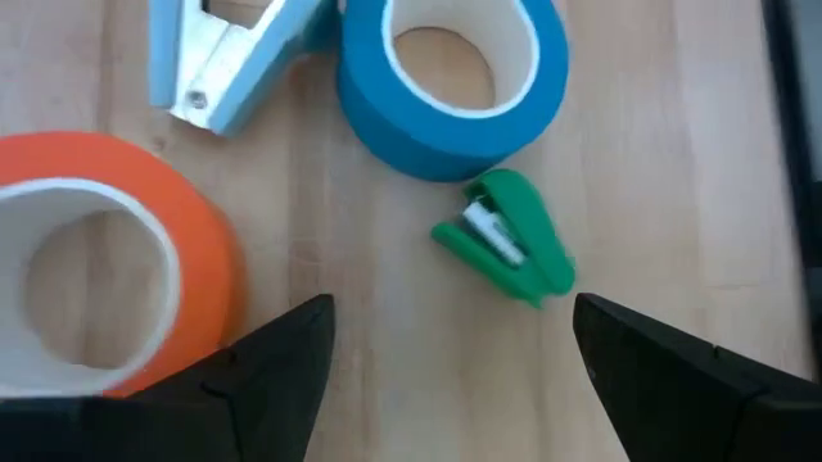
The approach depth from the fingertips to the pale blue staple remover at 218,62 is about 0.6 centimetres.
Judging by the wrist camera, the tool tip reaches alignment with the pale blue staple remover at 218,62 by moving up.
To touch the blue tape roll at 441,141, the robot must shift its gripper 0.4 centimetres left, 4.3 centimetres up and 0.2 centimetres forward.
